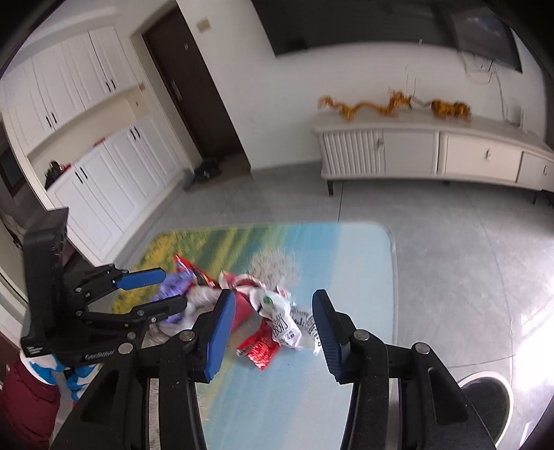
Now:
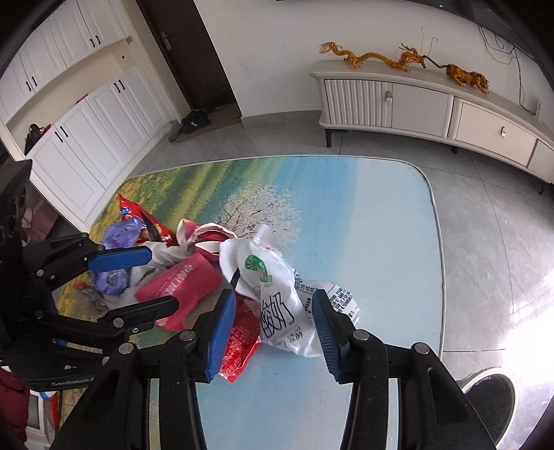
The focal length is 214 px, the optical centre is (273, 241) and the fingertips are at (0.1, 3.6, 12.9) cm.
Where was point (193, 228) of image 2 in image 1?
[232, 278]
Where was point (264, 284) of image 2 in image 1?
[273, 310]
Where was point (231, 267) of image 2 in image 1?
[256, 303]
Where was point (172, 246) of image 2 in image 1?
[216, 289]
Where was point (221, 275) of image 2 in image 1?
[252, 308]
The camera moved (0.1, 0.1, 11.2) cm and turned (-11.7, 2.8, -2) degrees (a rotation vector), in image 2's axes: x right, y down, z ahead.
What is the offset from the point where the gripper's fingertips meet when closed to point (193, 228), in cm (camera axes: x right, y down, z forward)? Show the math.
In image 1: (232, 278)
Lens distortion: too large to triangulate
Depth by eye ~ 19.5 cm
Right of the camera ~ -7.7 cm
Down from the camera ~ -1.2 cm
Offset = (right, down, depth) - fingertips = (-7.7, -1.2, 19.5) - (0.1, 3.6, 12.9) = (-7.8, -4.8, 6.6) cm
Is that point where the fingertips would close? no
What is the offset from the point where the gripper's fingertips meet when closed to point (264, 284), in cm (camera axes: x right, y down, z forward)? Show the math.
In image 1: (273, 310)
Lens distortion: too large to triangulate
Depth by eye ~ 12.2 cm
Right of the camera = (x - centre x) * depth / focal length = (264 - 273) * 12.2 / 214 = -0.5 cm
Down from the camera = (y - centre y) * depth / focal length = (284 - 241) * 12.2 / 214 = 2.5 cm
Offset = (right, down, depth) - fingertips = (-0.5, 2.5, 12.2) - (0.1, 3.6, 12.9) = (-0.6, -1.1, -0.7) cm
Is that point where the fingertips would close? maybe
